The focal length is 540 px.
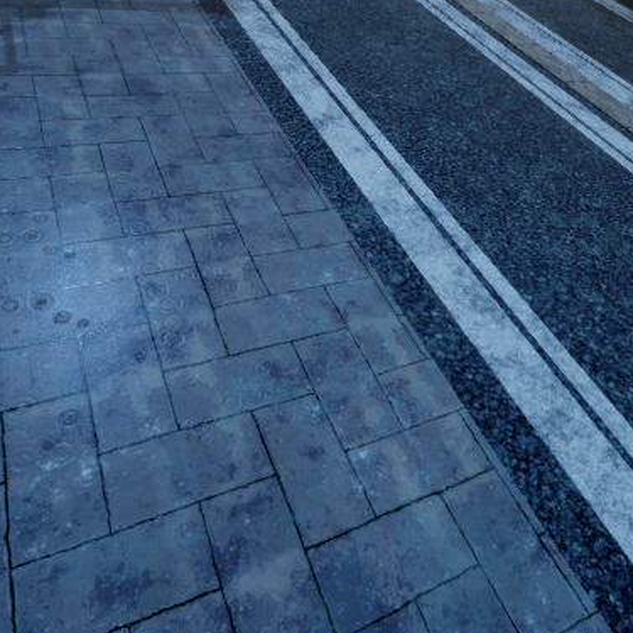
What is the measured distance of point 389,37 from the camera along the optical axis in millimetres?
7510

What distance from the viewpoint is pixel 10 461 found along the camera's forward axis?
288 centimetres

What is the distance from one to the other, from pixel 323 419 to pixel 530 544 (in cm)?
134

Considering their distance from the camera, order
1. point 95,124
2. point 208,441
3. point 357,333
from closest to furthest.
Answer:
1. point 208,441
2. point 357,333
3. point 95,124

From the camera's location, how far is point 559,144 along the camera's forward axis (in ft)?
20.4

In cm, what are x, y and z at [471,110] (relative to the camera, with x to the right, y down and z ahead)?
(193, -256, 641)

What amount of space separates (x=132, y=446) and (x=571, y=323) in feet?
10.8

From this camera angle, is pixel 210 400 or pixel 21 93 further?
pixel 21 93

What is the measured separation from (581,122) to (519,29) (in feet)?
10.7

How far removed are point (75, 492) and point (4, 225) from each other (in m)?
2.13

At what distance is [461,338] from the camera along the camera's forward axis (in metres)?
3.91

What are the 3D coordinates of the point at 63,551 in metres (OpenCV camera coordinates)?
(-1.16, 1.07, 2.66)

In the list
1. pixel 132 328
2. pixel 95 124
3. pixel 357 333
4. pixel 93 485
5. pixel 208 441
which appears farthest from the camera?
pixel 95 124

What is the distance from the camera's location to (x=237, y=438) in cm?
315

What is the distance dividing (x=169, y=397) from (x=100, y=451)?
46 centimetres

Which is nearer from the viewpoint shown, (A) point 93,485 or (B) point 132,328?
(A) point 93,485

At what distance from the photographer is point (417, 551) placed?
9.46 feet

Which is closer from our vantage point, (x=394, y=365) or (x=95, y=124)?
(x=394, y=365)

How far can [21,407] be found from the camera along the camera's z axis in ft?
10.1

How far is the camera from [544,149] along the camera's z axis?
19.9ft

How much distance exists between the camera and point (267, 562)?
9.01 feet

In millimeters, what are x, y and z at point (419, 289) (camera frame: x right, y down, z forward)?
(814, -222, 4174)

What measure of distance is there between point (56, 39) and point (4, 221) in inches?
120
